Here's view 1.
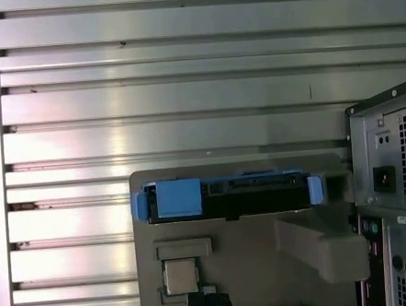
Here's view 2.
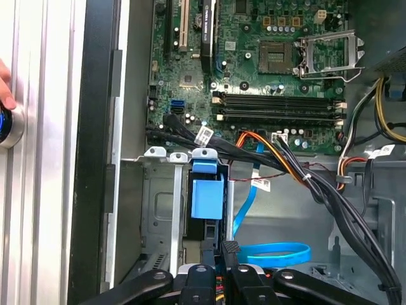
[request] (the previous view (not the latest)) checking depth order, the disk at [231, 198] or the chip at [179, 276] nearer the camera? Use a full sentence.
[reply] For the disk at [231, 198] versus the chip at [179, 276], closer to the camera is the disk.
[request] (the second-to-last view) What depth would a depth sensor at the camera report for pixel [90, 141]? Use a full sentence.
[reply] The z-distance from the camera to pixel [90, 141] is 37.0 centimeters.
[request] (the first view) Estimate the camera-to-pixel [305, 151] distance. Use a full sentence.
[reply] The estimated depth of pixel [305, 151] from the camera is 38.7 centimeters.
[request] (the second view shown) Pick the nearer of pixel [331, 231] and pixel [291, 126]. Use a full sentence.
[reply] Between pixel [291, 126] and pixel [331, 231], the nearer to the camera turns out to be pixel [331, 231].
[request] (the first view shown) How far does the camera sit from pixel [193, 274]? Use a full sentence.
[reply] Looking through the camera, pixel [193, 274] is about 34.9 centimeters away.
